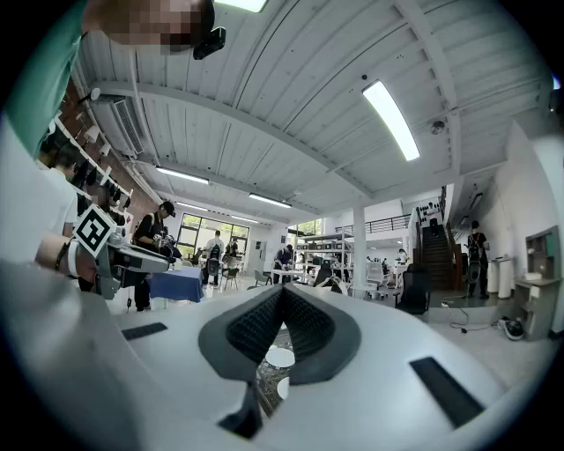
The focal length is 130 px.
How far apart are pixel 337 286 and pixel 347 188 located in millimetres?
2254

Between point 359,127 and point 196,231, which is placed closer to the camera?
point 359,127

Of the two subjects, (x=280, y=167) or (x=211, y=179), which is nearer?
(x=280, y=167)

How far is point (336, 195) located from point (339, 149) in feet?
5.657

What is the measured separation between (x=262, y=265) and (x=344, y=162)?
5.273 meters

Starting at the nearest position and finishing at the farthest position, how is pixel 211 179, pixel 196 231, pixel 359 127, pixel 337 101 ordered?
1. pixel 337 101
2. pixel 359 127
3. pixel 211 179
4. pixel 196 231

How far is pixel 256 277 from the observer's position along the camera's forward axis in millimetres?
3178

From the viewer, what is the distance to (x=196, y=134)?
5.873 feet

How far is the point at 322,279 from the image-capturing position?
2.685 metres

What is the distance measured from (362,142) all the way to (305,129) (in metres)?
0.895

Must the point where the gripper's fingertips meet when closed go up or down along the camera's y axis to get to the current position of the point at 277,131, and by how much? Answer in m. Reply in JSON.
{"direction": "up", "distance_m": 1.315}

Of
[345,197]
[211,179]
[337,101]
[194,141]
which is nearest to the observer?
[337,101]

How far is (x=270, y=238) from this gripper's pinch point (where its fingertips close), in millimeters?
6085

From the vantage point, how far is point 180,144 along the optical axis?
1970 millimetres

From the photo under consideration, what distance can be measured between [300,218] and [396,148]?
13.583 ft

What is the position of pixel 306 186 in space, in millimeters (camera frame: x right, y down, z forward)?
(497, -808, 3088)

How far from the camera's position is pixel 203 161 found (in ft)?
8.309

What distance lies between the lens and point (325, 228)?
21.527 feet

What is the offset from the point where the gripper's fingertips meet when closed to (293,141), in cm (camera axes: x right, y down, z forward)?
(12.1, -123.0, 170.7)

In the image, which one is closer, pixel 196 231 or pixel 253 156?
pixel 253 156

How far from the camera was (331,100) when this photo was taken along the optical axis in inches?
47.02

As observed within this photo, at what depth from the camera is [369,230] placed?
26.070 feet

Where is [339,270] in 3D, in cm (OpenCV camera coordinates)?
(128.6, 120.1, 290.8)

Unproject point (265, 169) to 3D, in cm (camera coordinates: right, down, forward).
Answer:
(-41.7, -107.8, 270.9)

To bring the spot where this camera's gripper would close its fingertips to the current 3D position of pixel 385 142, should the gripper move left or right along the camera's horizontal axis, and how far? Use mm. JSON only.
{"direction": "right", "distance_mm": 1454}

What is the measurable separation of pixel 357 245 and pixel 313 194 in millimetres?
1762

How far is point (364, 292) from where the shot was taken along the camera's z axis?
2.726m
